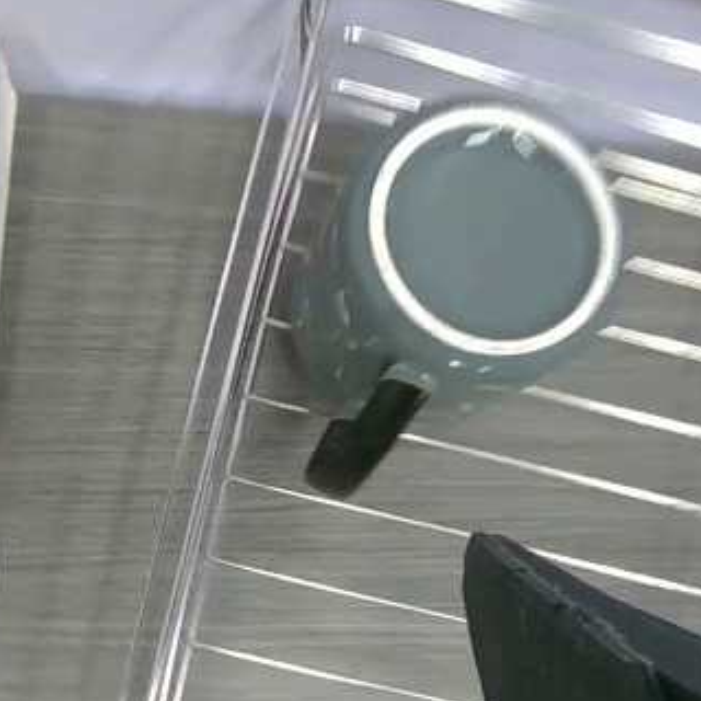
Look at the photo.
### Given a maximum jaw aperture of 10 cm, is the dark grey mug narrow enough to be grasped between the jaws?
yes

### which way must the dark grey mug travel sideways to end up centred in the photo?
left

